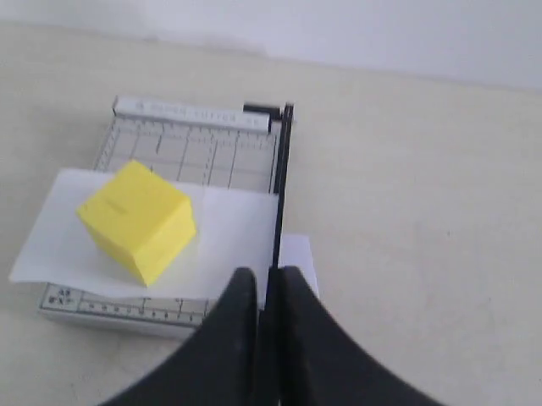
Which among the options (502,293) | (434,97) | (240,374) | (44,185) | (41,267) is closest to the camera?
(240,374)

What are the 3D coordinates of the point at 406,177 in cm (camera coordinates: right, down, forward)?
(15.4, -0.3, 46.5)

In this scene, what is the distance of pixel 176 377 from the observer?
2.62 inches

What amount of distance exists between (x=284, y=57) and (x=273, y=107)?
0.126 metres

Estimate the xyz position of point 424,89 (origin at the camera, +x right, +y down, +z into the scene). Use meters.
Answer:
(0.202, -0.116, 0.540)

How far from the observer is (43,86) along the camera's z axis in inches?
20.17

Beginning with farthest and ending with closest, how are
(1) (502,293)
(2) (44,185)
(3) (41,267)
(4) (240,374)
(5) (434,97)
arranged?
(5) (434,97) > (2) (44,185) > (1) (502,293) > (3) (41,267) > (4) (240,374)

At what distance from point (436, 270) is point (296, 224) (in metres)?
0.141

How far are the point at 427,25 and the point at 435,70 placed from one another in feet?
0.233

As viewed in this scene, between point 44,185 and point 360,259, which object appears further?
point 44,185

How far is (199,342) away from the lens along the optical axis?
0.078 m

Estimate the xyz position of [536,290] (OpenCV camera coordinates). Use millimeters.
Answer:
(256, 105, 401)

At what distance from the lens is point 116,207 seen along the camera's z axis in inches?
12.56

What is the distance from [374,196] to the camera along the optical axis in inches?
17.73

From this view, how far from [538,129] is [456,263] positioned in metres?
0.223

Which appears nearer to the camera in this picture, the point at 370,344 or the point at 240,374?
the point at 240,374

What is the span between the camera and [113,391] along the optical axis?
34.0 centimetres

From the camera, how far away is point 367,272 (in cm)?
40.4

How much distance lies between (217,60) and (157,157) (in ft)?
0.637

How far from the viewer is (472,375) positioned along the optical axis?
1.176 ft

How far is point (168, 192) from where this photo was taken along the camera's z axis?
12.94 inches

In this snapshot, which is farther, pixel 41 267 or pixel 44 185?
pixel 44 185

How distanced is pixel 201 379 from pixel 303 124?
0.448m
